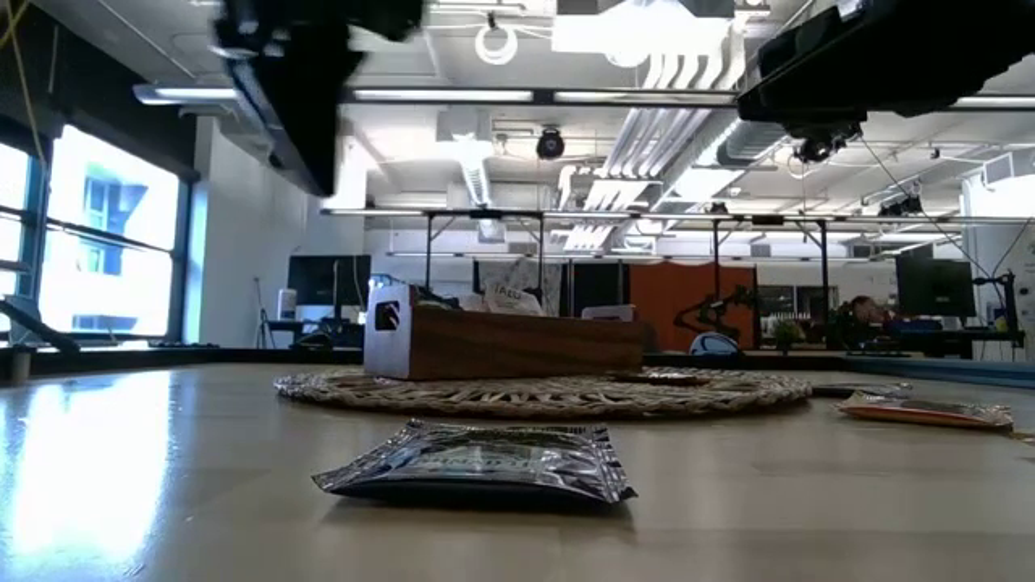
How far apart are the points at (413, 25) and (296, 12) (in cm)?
12.2
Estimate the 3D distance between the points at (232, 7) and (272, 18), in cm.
2.2
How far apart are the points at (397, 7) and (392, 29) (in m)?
0.043
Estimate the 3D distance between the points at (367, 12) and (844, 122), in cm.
23.7
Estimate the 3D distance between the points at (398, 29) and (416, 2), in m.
0.039
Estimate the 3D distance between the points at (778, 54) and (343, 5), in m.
0.265
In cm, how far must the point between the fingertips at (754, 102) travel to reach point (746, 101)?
0.9
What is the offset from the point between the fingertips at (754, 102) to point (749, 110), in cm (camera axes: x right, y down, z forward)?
0.2, 0.1, 0.9
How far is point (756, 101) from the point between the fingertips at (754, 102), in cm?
1.1
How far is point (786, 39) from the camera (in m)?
0.306
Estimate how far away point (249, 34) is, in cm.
21.6
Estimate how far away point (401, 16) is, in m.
0.302
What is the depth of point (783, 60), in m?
0.333
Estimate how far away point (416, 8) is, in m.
0.292
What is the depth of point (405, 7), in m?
0.289
